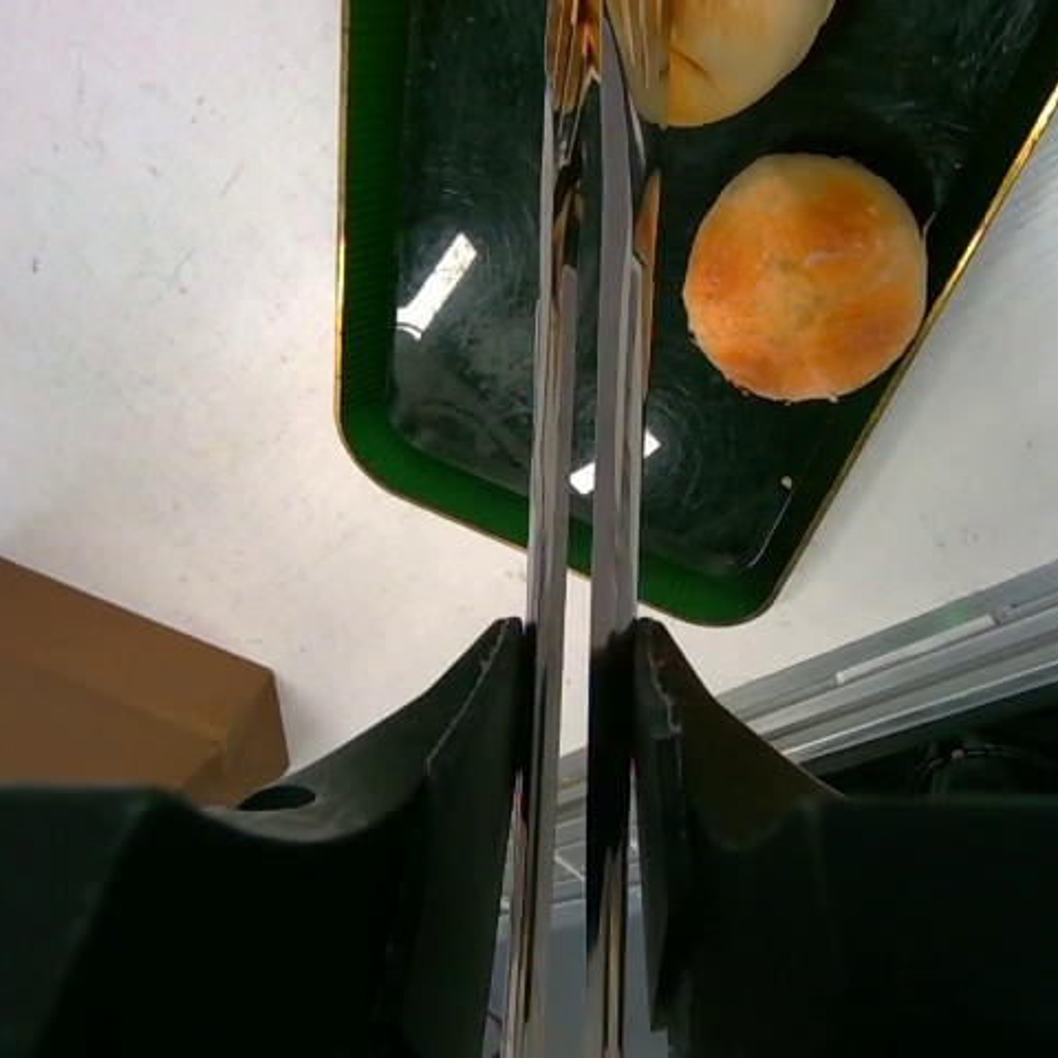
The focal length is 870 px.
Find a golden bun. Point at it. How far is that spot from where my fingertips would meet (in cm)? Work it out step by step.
Where the fingertips would meet: at (578, 638), depth ≈ 14.9 cm
Golden bun: at (807, 263), depth ≈ 21.9 cm
Forward = object depth − fingertip depth = 21.9 − 14.9 = 7.0 cm
Right of the fingertips ≈ 5.5 cm
Down from the fingertips ≈ -8.7 cm
Straight-line distance = √(forward² + right² + down²) = √(7.0² + 5.5² + (-8.7)²) = 12.4 cm
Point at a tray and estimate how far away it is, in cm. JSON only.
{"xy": [935, 93], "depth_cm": 22.0}
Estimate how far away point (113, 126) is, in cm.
31.1
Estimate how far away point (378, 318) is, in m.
0.316
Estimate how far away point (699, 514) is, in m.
0.333
